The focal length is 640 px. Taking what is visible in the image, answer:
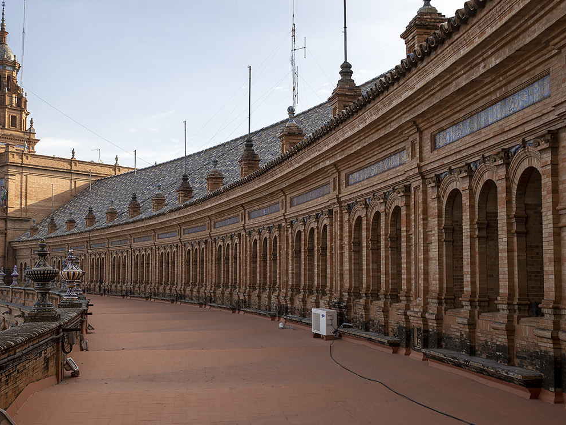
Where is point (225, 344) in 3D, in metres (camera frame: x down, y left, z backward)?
(3.55, 1.56, -17.01)

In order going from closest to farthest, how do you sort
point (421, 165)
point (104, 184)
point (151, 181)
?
point (421, 165) < point (151, 181) < point (104, 184)

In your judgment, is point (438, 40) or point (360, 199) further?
point (360, 199)

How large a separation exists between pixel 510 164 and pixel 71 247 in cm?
5334

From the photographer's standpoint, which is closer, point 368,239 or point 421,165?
point 421,165

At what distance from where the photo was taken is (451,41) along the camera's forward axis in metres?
12.0

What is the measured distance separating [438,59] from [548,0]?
132 inches

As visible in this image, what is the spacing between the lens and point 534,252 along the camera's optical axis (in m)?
11.5

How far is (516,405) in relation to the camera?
9324 mm

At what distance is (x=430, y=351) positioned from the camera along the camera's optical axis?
13.2m

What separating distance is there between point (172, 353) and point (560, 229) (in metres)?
9.16

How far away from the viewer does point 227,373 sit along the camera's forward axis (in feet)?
40.1

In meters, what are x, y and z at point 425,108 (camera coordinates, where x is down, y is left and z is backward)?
(-2.19, -3.02, -13.74)

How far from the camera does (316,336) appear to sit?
18.5m

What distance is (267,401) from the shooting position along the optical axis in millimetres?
9717

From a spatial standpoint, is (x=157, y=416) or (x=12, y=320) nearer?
(x=157, y=416)

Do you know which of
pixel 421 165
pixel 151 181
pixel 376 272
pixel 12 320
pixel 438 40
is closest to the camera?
pixel 438 40

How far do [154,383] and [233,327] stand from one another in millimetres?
11233

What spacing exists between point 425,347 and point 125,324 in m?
12.7

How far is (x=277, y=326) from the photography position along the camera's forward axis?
2291cm

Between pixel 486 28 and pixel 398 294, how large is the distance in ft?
27.1

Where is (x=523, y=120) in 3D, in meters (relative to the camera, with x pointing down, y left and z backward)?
(-1.52, -3.96, -10.78)

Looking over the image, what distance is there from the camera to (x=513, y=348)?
36.6 ft
